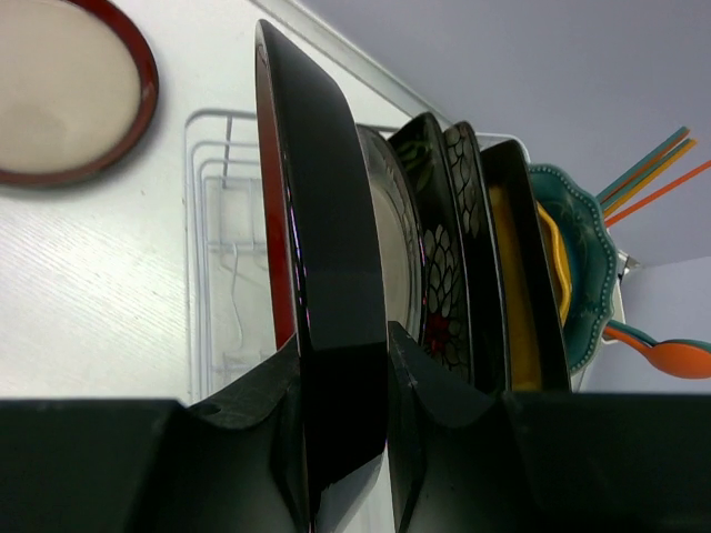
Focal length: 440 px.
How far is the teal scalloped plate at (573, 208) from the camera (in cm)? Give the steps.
Physical span ≈ 12.7 cm
Edge pixels: (564, 172), (599, 342)
Span in pixels = √((599 - 564)² + (342 - 172)²) = 174 px
Distance from the camera = focal length × physical span / span in pixels = 440 × 12.7 / 174 = 32.1 cm
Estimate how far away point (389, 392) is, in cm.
11.2
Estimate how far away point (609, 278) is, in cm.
29.7
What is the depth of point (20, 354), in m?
0.342
